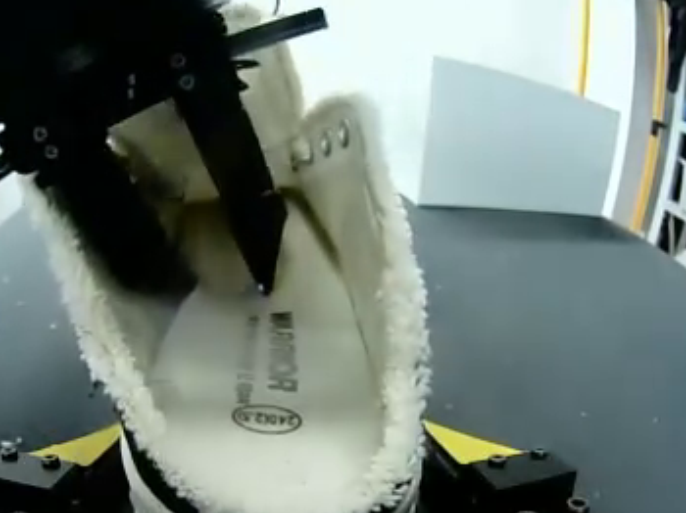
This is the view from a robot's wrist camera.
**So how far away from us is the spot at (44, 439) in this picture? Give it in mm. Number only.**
102

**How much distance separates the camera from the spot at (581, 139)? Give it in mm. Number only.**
413

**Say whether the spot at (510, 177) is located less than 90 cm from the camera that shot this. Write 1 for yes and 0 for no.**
1

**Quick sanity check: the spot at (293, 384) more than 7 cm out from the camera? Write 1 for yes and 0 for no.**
1

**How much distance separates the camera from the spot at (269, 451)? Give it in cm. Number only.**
8

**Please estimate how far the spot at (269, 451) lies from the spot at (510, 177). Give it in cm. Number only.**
40

